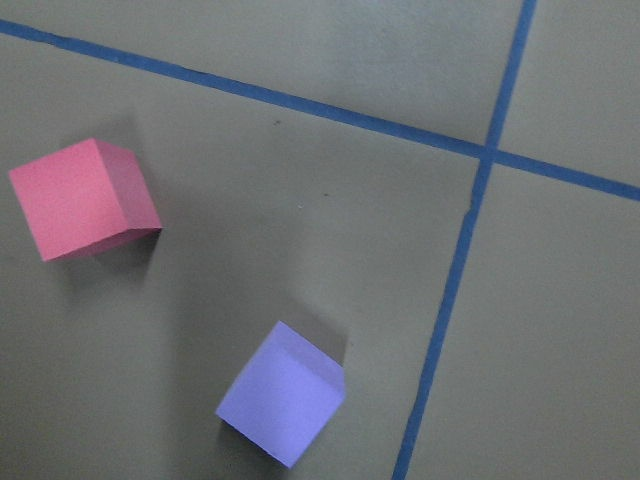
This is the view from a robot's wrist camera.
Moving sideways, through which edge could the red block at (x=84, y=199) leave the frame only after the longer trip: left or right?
right
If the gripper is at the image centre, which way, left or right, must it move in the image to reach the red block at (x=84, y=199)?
left
